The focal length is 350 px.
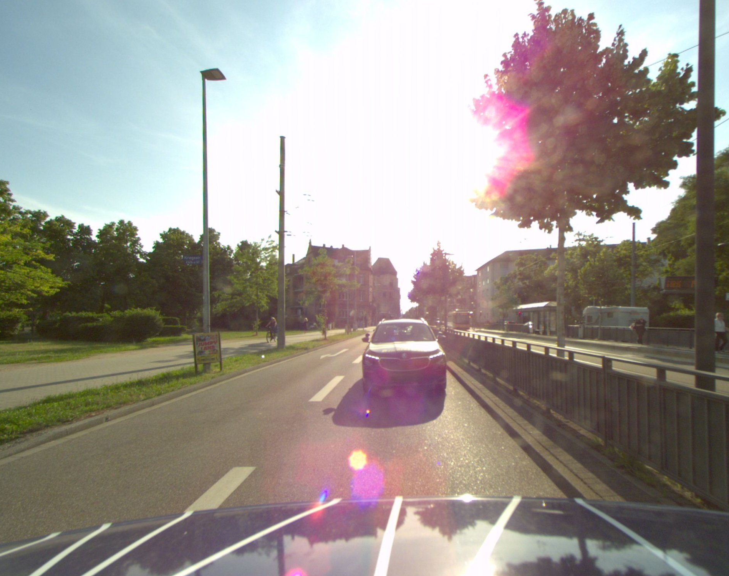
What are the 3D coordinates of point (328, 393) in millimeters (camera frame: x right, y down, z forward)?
(-775, 2449, 7996)

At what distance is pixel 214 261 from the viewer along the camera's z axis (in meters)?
46.9

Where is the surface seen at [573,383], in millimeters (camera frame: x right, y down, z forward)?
(2434, 1110, 3739)

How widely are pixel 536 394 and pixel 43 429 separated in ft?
24.2

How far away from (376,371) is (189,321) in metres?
56.3

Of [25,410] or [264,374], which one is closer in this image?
[25,410]

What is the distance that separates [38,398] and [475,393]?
9045 millimetres

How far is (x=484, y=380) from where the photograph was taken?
7.96m

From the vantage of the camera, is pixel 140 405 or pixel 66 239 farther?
pixel 66 239

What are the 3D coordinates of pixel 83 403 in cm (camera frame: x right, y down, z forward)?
(-542, 228, 723)

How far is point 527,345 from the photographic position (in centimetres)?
2263

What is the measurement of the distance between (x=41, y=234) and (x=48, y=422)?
41655 millimetres

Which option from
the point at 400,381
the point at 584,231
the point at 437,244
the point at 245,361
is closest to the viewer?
the point at 400,381

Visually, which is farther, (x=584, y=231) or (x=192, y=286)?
(x=192, y=286)

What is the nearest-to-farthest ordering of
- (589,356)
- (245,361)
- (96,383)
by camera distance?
(96,383) → (245,361) → (589,356)

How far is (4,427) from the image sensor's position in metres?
5.67

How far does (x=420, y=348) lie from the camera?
757 cm

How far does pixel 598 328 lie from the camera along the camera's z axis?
22.7 metres

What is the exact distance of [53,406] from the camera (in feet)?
22.9

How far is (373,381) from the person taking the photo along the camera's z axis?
6598 mm

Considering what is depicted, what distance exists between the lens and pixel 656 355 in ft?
44.6

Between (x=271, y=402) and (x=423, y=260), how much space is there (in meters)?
17.2

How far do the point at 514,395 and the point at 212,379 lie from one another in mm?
7957
